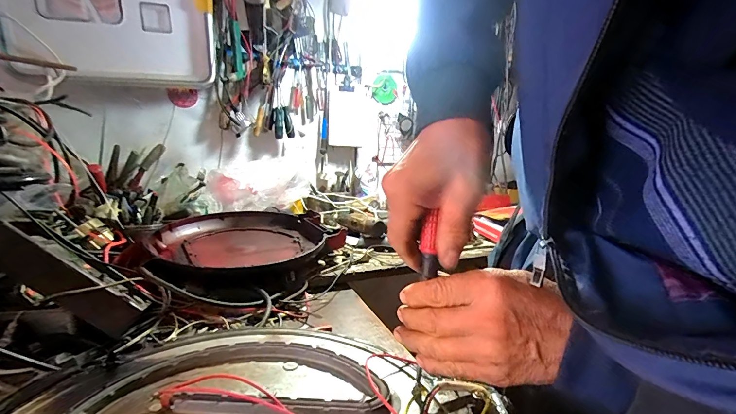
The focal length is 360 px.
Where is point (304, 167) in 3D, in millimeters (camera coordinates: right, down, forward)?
(-224, -139, 1263)

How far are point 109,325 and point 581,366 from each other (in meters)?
0.578

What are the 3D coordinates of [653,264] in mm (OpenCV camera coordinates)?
(145, 29, 184)

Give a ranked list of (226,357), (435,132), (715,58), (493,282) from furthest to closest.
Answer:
(226,357)
(435,132)
(493,282)
(715,58)

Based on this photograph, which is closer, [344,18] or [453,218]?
[453,218]

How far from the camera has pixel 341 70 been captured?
1224mm

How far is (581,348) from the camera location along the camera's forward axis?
24.7 cm

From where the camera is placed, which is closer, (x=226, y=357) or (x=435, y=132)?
(x=435, y=132)

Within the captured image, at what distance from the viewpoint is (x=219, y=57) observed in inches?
39.55

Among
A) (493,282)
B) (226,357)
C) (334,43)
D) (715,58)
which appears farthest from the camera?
(334,43)

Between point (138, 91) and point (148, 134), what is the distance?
5.97 inches

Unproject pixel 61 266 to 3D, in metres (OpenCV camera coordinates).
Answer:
(-0.395, 0.076, 0.464)

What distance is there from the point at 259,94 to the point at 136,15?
34.9 cm

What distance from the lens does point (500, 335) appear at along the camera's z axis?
245 millimetres

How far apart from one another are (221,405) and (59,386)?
14.2cm

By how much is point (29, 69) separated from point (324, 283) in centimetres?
91.7

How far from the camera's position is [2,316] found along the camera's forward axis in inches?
19.52

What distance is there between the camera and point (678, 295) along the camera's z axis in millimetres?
169

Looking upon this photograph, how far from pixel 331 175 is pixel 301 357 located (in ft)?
3.136

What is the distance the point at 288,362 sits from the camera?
347mm

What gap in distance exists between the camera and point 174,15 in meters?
0.994

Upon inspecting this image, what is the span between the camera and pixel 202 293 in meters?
0.629

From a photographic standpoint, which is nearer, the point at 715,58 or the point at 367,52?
the point at 715,58
